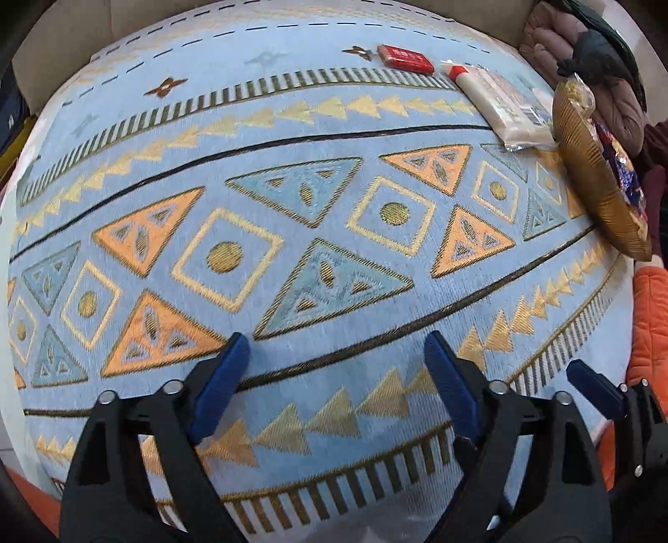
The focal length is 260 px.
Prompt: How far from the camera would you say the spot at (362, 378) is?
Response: 4.5 inches

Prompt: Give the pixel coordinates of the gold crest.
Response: gold crest not visible

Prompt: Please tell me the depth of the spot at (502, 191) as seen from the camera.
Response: 6.5 inches

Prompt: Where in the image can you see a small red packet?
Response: (405, 58)

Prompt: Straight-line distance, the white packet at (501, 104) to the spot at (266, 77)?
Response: 8.5 inches

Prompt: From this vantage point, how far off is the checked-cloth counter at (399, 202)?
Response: no checked-cloth counter visible

